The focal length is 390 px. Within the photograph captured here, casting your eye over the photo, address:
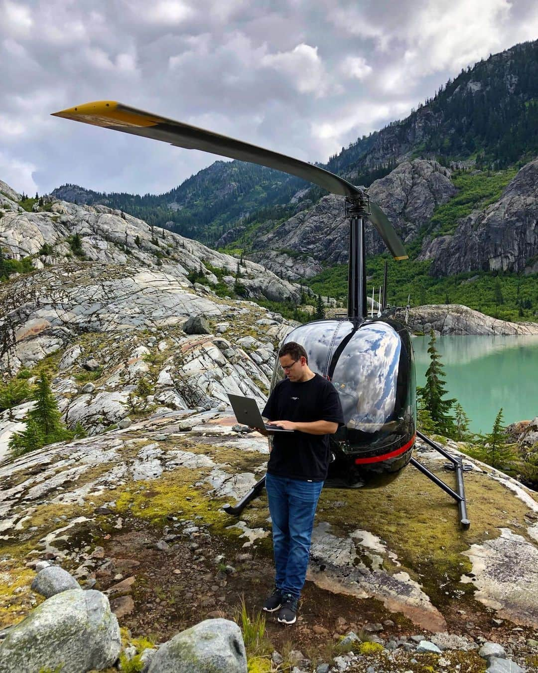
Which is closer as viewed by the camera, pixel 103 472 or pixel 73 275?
pixel 103 472

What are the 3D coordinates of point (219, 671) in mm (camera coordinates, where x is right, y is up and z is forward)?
(-273, -1839, 2148)

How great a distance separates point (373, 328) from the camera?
4.62 m

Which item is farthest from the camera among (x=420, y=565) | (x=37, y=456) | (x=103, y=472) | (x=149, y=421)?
(x=149, y=421)

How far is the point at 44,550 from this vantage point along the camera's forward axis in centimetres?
414

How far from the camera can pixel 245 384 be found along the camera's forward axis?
1606 centimetres

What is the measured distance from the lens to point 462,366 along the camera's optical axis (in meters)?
45.2

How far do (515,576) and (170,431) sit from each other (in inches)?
274

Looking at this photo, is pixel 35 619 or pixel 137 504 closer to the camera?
pixel 35 619

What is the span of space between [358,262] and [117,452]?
5.60 m

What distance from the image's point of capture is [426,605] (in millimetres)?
3334

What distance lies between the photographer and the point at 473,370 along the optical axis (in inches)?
1677

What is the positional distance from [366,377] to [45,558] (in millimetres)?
3777

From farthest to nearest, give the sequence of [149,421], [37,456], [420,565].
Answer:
[149,421] → [37,456] → [420,565]

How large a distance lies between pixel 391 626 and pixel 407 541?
147 cm

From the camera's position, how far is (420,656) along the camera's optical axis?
271cm

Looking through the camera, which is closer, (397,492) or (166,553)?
(166,553)

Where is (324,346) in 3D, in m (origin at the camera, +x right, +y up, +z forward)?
(0.63, -0.11, 4.43)

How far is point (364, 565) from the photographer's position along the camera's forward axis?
155 inches

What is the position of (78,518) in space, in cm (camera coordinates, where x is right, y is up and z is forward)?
(-237, -227, 488)

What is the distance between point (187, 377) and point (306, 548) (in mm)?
12186

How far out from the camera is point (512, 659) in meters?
2.70

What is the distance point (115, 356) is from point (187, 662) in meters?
16.9
